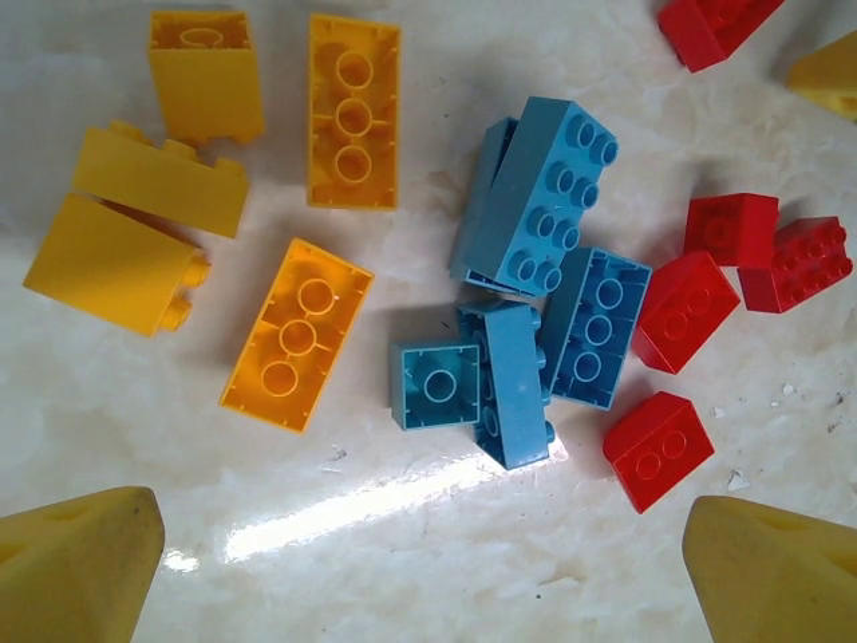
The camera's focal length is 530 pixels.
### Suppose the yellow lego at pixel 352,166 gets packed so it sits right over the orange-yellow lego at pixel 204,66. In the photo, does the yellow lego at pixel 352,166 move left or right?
left

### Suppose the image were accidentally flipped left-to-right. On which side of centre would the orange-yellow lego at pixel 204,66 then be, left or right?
right

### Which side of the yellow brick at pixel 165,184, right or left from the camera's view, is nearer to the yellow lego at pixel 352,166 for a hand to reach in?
right

